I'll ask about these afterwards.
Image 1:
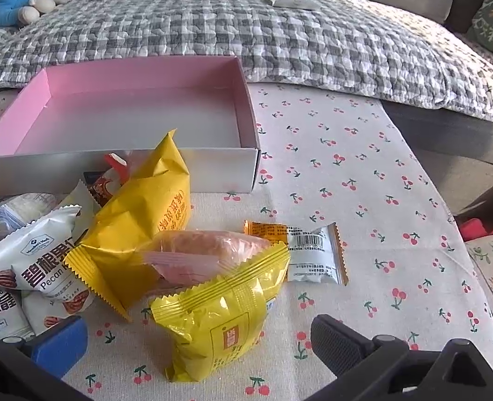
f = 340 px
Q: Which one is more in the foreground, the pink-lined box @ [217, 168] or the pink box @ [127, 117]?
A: The nearer one is the pink-lined box.
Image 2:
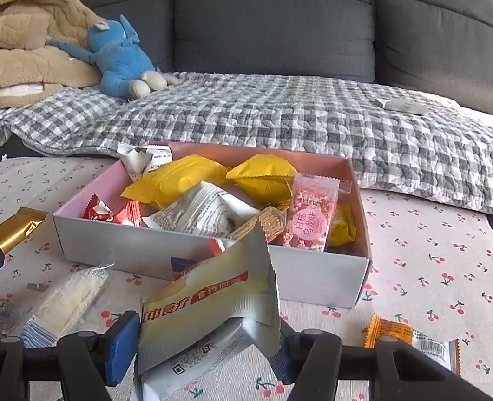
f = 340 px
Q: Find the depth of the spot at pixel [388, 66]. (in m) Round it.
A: Roughly 0.84 meters.
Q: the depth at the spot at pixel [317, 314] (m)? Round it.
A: Its depth is about 0.23 meters.
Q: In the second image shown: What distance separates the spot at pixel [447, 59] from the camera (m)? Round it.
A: Depth: 0.75 meters.
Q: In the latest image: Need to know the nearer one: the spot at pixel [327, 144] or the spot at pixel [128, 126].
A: the spot at pixel [327, 144]
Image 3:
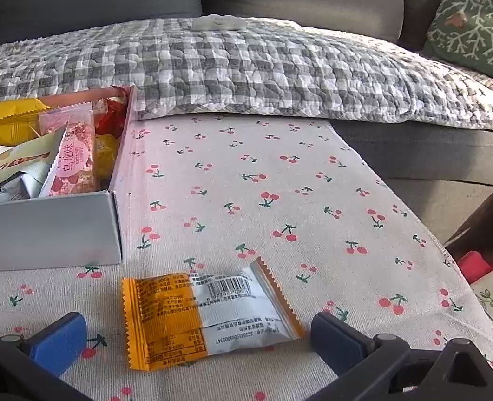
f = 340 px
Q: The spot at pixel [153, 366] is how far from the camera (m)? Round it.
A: It's roughly 0.12 meters from the lens.
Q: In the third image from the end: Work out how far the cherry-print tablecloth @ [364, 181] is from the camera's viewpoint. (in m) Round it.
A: The camera is 0.32 meters from the cherry-print tablecloth @ [364, 181].
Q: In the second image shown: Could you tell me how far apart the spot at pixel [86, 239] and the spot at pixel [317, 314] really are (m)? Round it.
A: Around 0.19 meters.
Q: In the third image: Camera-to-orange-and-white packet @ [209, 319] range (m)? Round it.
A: Around 0.14 meters.
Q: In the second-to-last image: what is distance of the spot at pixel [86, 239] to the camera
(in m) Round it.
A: Depth: 0.26 meters.
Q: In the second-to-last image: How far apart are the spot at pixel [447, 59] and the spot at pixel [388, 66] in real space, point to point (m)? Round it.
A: approx 0.17 meters
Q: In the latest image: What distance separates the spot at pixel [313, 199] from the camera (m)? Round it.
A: Looks like 0.24 meters.
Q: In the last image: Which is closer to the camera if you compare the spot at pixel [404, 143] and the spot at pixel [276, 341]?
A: Pretty sure it's the spot at pixel [276, 341].
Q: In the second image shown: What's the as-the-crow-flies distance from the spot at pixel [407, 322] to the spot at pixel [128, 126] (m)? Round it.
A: 0.46 meters or so.
